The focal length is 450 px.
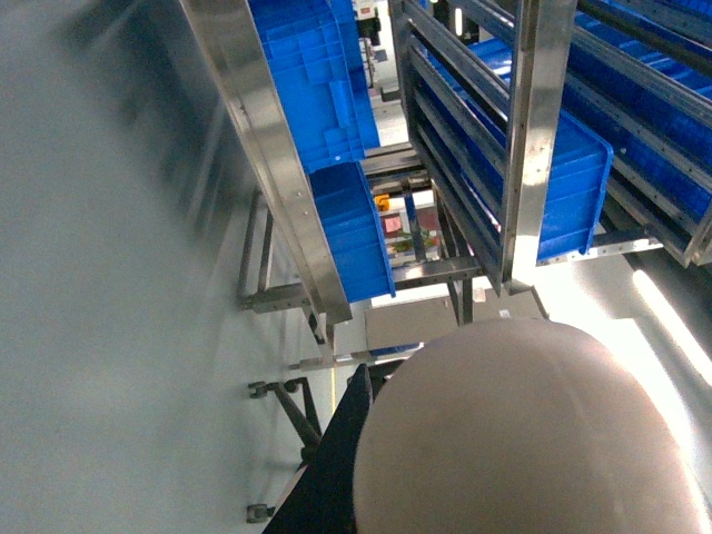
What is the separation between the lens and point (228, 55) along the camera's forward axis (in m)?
0.801

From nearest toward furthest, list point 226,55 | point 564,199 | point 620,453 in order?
point 620,453
point 226,55
point 564,199

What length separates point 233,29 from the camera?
30.30 inches

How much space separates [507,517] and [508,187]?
98.4 cm

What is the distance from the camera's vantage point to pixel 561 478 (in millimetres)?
72

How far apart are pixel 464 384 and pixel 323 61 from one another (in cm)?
93.1

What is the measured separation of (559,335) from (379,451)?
0.042m

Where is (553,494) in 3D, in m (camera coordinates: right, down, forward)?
(0.030, 0.035, 0.071)

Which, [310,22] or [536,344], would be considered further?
[310,22]

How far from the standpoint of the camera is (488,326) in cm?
9.5

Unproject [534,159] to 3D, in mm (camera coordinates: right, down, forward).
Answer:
(341, -239, 911)

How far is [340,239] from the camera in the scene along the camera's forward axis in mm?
1269

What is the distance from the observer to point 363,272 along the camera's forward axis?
1332mm

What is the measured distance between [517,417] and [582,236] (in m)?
1.211

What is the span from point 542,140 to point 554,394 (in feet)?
2.995

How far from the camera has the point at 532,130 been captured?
0.874 m

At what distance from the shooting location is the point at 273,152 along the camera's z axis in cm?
95.5

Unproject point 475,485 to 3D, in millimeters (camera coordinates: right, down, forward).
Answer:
(18, 35, 73)

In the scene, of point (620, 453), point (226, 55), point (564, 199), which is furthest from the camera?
point (564, 199)

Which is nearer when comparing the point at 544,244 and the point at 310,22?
the point at 310,22

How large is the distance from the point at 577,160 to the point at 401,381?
1.050m

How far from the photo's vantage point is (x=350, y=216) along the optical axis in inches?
49.29

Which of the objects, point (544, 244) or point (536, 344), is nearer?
point (536, 344)
